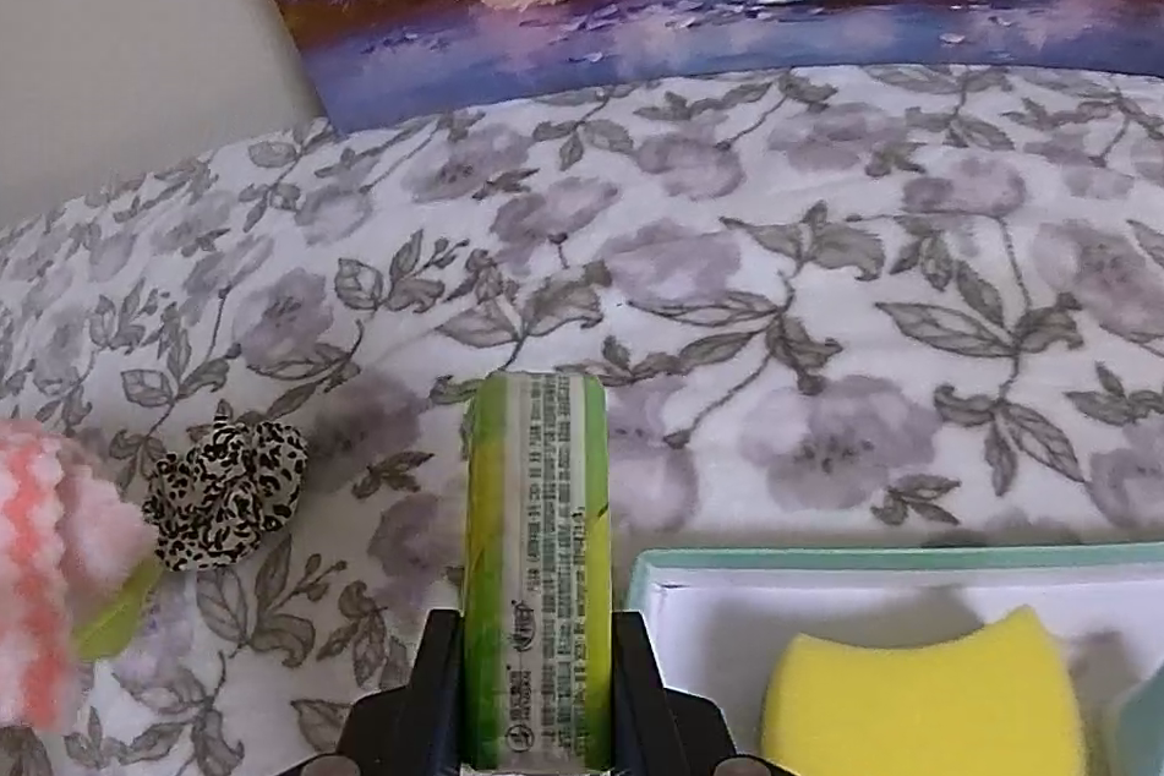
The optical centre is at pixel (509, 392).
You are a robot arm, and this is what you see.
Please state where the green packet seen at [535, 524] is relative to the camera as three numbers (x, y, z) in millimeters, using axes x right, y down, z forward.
(2, 13, 107)
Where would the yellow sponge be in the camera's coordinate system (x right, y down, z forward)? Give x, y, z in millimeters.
(103, 82, 175)
